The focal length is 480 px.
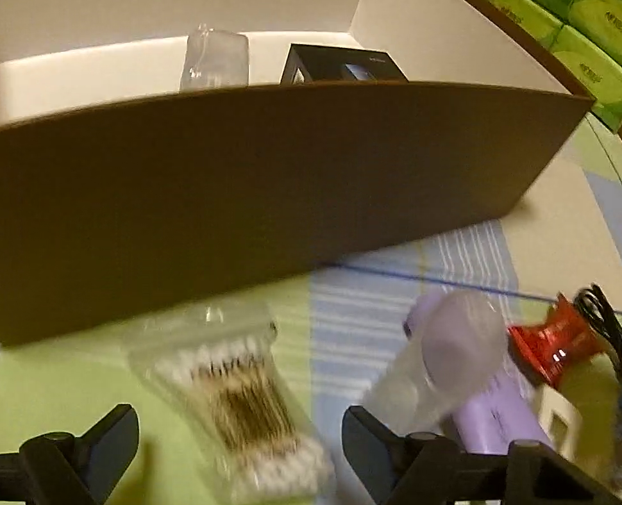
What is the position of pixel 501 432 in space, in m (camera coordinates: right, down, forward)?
(0.088, 0.078, 0.192)

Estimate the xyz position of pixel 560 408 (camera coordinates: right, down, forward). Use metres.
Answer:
(0.133, 0.077, 0.217)

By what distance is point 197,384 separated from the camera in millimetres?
178

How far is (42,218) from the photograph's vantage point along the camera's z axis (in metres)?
0.132

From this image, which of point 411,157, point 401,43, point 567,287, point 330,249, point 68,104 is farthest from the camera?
point 401,43

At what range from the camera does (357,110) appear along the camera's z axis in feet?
0.541

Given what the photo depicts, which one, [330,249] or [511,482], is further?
[330,249]

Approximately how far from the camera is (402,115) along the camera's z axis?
0.587ft

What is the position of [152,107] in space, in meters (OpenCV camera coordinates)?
(-0.042, -0.041, 0.122)

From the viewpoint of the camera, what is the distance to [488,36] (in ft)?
1.001

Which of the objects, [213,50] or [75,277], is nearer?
[75,277]

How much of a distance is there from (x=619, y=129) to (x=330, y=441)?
59.6cm

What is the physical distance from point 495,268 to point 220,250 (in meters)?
0.190

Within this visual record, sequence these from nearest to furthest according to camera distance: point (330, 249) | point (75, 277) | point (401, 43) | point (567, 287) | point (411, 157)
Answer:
point (75, 277)
point (411, 157)
point (330, 249)
point (567, 287)
point (401, 43)

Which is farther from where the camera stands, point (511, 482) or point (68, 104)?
point (68, 104)

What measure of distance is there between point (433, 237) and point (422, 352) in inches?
5.82

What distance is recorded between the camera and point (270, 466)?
0.532ft

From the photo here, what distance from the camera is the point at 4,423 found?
159 millimetres

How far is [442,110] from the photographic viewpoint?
18.7 cm

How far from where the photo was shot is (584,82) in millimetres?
526

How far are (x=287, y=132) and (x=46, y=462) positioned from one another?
123mm

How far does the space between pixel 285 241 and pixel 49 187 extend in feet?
0.375

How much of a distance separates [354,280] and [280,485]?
127 mm
